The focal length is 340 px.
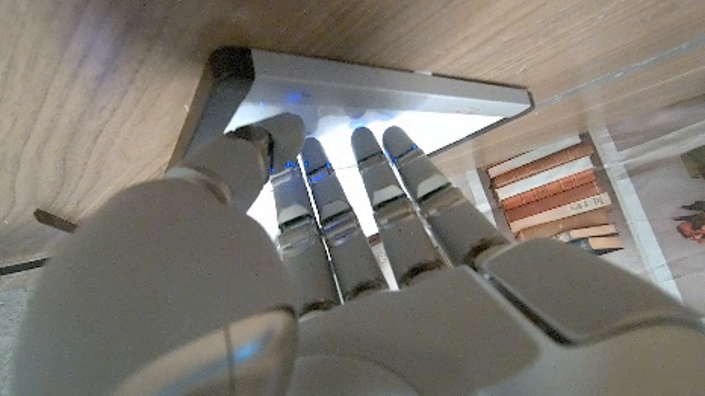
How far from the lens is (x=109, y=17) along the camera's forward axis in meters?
0.087

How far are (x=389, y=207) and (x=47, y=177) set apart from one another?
18.9cm

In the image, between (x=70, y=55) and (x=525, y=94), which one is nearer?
(x=70, y=55)

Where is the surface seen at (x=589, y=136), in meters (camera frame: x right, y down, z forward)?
(0.322, -0.077, 0.498)

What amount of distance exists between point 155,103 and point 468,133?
0.218 metres

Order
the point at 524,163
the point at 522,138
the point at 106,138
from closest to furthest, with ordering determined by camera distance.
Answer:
the point at 106,138 < the point at 522,138 < the point at 524,163

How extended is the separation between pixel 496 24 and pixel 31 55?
0.545ft

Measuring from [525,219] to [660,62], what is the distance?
30.7 cm

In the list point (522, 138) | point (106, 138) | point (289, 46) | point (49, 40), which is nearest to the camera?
point (49, 40)

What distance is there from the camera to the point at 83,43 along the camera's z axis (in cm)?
9.2

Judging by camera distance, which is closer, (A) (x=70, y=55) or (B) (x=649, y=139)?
(A) (x=70, y=55)

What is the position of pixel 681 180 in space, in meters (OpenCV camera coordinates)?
(0.391, -0.018, 0.443)

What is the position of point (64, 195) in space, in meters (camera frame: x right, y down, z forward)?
(-0.187, -0.001, 0.202)

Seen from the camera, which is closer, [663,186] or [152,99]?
[152,99]

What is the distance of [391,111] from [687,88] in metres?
0.383

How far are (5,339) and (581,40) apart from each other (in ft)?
3.240

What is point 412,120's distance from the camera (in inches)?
7.77

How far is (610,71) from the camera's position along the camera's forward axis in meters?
0.257

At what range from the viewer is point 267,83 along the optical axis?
119 mm

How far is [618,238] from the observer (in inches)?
18.76

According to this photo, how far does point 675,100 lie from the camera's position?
1.408ft

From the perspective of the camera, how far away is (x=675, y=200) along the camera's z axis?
445 millimetres

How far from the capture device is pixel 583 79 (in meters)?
0.258
